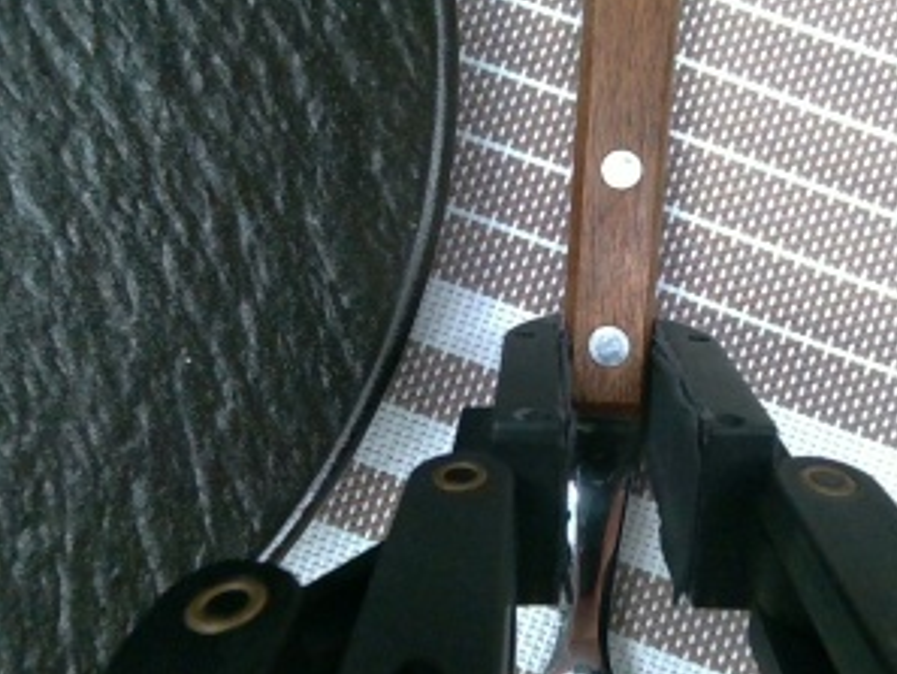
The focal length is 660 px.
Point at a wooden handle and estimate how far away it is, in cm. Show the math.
Pixel: (608, 288)
Edges: (574, 182), (662, 188)
Size in pixels = sqrt((662 - 574)**2 + (188 - 182)**2) = 88 px
True size ~ 1.1 cm
Distance from the camera = focal length * true size / size in pixels = 660 * 1.1 / 88 = 8.3 cm
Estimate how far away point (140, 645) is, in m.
0.050
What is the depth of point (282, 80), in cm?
10.0
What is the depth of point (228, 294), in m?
0.099
